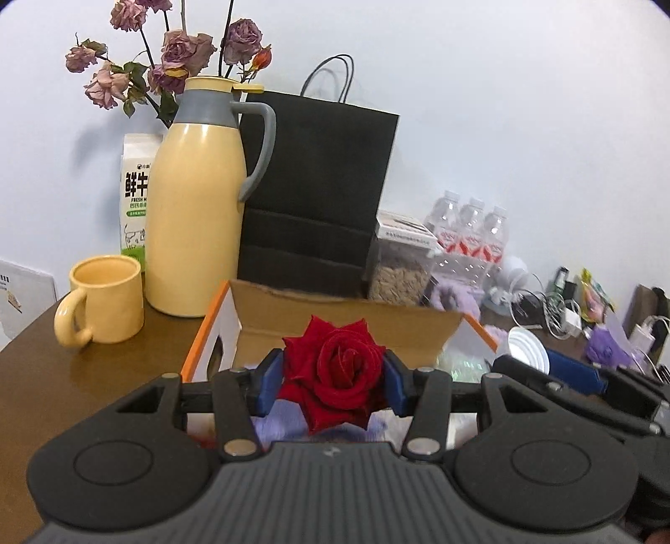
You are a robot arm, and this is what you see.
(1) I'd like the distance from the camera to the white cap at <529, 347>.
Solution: approximately 0.169 m
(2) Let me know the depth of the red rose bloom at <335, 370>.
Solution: approximately 0.135 m
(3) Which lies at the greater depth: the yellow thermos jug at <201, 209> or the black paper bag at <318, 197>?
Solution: the black paper bag
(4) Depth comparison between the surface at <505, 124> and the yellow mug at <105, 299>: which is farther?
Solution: the surface at <505, 124>
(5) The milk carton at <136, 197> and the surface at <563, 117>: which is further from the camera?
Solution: the surface at <563, 117>
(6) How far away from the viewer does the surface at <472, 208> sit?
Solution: approximately 0.606 m
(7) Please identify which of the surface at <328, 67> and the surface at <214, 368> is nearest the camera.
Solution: the surface at <214, 368>
